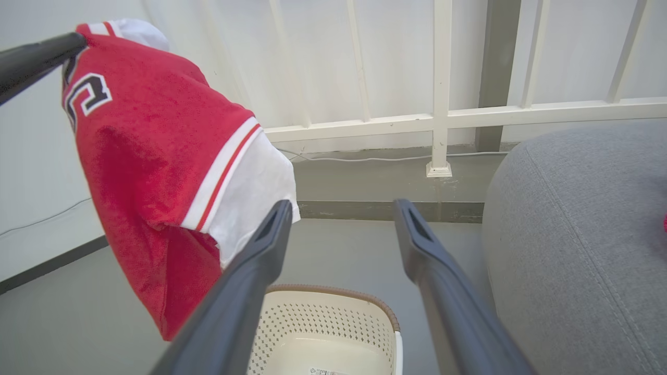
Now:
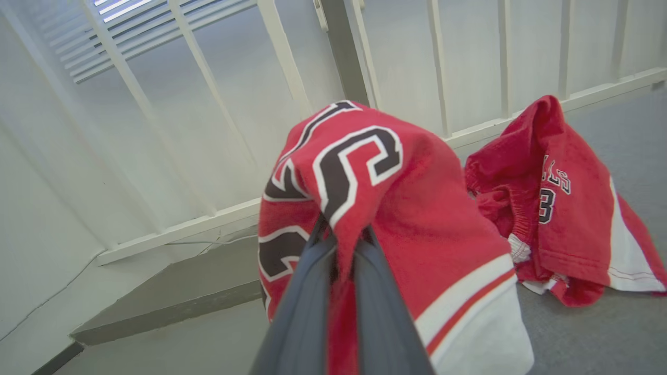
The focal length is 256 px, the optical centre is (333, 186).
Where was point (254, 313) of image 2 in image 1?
[323, 230]
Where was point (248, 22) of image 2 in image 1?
out of view
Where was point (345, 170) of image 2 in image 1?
moved
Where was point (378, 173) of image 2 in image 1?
moved
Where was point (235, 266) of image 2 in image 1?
[314, 183]
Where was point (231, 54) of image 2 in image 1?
out of view
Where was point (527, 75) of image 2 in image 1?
out of view
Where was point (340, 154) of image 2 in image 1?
moved
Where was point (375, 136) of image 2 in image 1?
moved
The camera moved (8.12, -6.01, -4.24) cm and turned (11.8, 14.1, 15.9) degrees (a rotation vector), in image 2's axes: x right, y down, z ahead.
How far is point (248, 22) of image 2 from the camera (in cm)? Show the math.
In image 1: out of view, so can't triangulate
Depth ≈ 80.0 cm
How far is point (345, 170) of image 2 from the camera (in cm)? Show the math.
In image 1: it moved, so can't triangulate
Depth ≈ 8.6 cm
